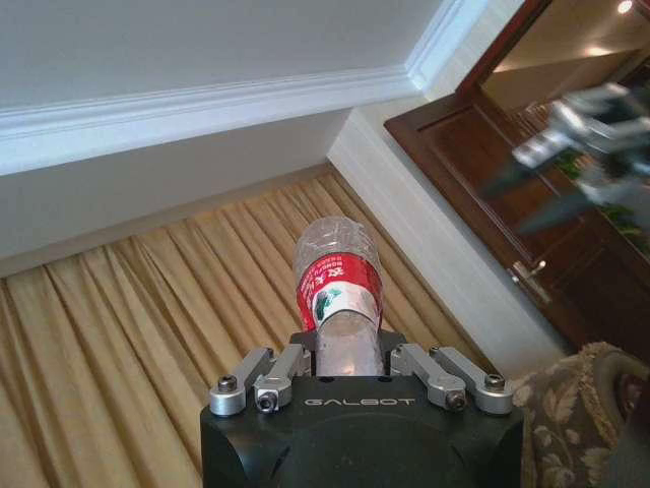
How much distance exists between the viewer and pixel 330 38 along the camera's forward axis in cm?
213.7

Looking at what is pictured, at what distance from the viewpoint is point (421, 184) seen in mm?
2212

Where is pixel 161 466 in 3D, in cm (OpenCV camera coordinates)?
(-73.4, 96.6, 176.5)

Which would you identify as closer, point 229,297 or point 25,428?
point 25,428

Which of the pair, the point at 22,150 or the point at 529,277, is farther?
the point at 529,277

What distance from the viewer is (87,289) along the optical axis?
2.038 metres

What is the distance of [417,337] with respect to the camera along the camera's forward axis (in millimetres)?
2681

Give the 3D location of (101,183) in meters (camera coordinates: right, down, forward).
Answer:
(-0.952, -0.276, 1.676)

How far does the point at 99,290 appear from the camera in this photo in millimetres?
2051

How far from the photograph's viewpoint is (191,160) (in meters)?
1.916

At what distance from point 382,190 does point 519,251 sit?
0.849 metres

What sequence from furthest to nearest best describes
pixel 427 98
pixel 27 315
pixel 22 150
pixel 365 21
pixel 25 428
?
pixel 427 98 > pixel 365 21 > pixel 27 315 > pixel 25 428 > pixel 22 150

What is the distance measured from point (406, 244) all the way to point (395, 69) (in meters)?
1.264

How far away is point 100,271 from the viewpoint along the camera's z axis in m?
2.097

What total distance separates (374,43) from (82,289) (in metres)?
2.147

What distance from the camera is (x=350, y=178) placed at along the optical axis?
8.528 feet

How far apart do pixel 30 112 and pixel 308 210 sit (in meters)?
1.784
